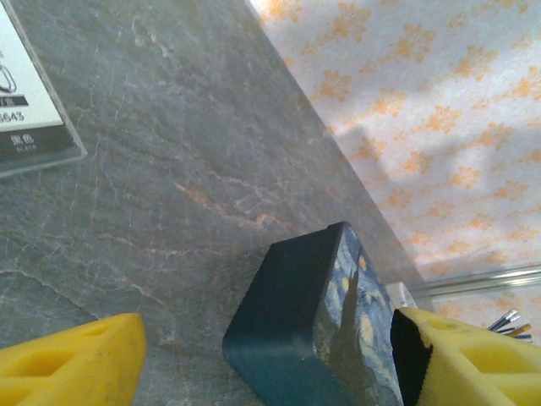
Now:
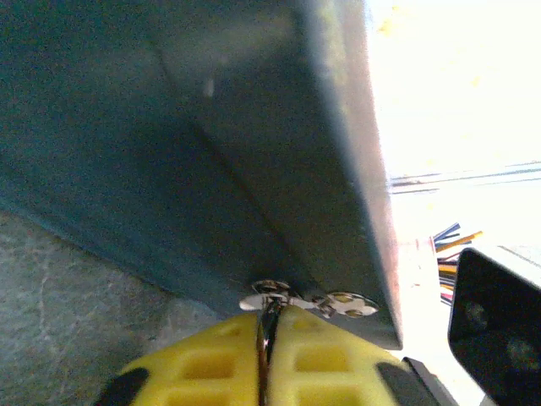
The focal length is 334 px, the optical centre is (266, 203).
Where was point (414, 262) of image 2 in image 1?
hidden
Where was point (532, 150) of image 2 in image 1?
out of view
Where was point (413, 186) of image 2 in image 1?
[480, 284]
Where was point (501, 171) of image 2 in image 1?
out of view
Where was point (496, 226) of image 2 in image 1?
out of view
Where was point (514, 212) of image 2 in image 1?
out of view
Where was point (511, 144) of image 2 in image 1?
out of view
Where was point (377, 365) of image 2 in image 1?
on the gripper
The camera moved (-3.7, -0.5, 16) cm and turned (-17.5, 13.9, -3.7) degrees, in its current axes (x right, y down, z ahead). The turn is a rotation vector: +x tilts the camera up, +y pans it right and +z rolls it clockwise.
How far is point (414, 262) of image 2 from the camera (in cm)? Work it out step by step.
In image 1: hidden, so can't triangulate
Depth ≈ 43.2 cm
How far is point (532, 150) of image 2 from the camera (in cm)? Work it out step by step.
In image 1: out of view, so can't triangulate
Depth ≈ 66.6 cm
